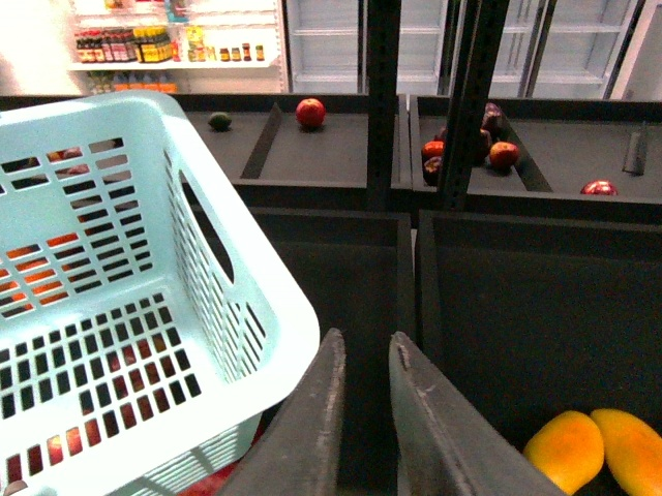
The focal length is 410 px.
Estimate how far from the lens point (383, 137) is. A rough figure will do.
Approximately 31 inches
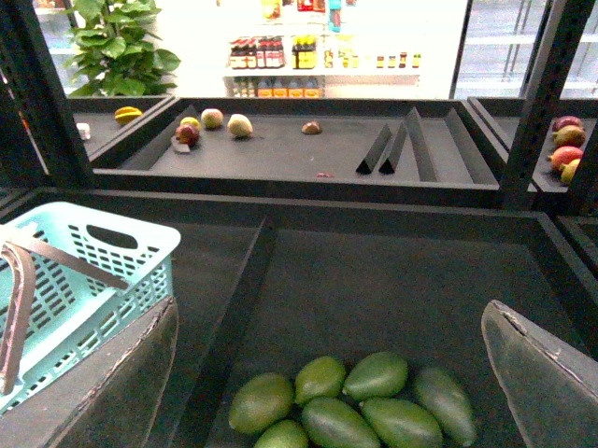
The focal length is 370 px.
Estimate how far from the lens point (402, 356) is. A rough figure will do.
Approximately 22 inches
